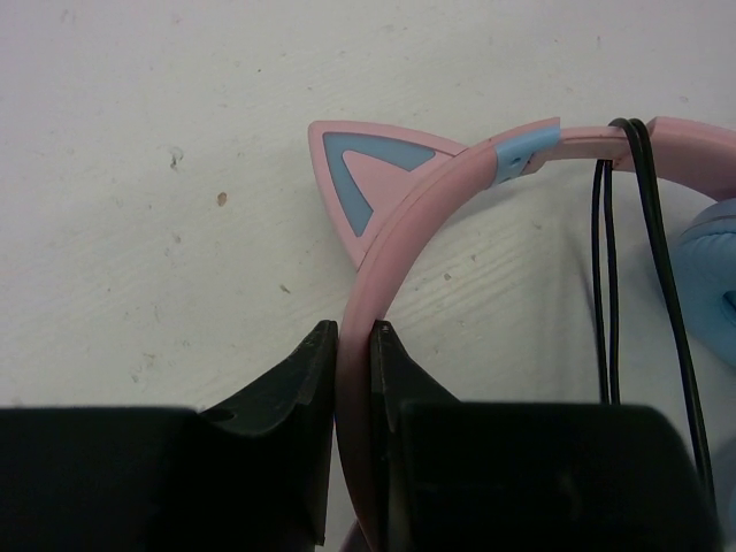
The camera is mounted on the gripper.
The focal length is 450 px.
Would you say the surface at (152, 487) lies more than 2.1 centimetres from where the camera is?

yes

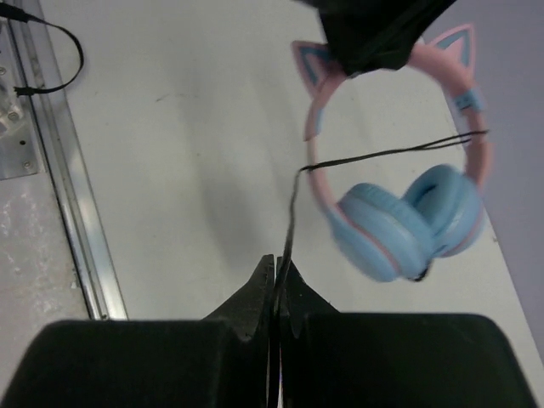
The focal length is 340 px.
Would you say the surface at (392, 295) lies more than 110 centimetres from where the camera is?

no

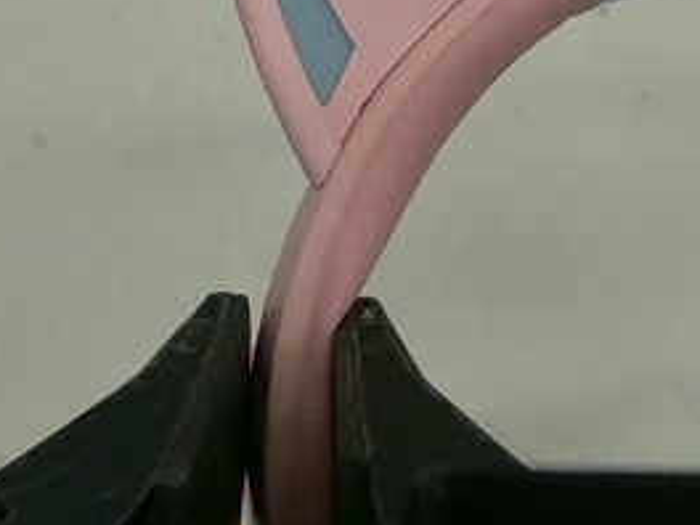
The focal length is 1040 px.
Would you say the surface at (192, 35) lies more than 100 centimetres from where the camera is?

no

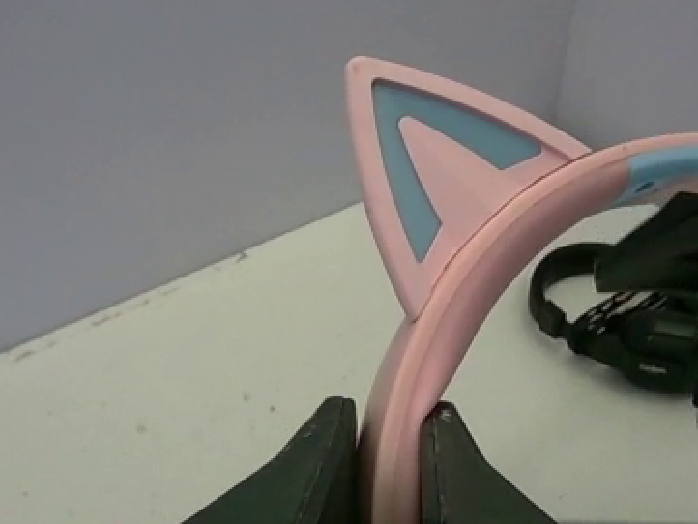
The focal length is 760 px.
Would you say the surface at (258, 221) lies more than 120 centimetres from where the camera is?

no

